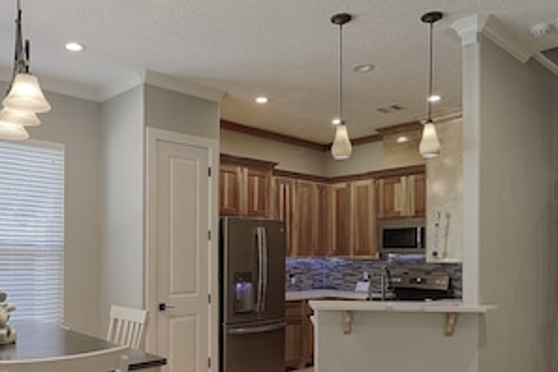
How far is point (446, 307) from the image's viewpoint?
3.34 m

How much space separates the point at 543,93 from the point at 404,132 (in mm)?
2029

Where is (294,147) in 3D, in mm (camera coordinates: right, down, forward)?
(169, -479, 7171)

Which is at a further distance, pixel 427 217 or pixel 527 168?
pixel 427 217

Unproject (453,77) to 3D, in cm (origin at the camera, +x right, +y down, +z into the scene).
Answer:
(147, -90, 484)

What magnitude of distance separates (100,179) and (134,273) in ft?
3.48

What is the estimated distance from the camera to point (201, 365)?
4740mm

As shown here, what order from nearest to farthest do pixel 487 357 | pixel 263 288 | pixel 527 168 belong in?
pixel 487 357, pixel 527 168, pixel 263 288

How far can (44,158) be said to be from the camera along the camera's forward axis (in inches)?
182

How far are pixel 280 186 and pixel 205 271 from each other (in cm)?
194

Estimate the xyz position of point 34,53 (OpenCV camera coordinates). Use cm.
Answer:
(-188, -100, 404)

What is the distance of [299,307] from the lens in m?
6.07

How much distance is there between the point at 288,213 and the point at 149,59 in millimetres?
2916

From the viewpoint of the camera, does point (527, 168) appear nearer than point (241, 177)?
Yes

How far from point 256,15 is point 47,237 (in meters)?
2.67

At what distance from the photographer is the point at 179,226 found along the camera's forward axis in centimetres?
472

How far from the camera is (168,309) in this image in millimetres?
4515

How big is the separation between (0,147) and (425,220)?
440 cm

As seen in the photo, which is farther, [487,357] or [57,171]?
[57,171]

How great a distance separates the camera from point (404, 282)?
6.30 metres

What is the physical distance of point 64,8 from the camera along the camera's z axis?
3.36 metres

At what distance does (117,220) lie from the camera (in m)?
4.69

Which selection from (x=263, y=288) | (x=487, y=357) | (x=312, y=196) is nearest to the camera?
(x=487, y=357)
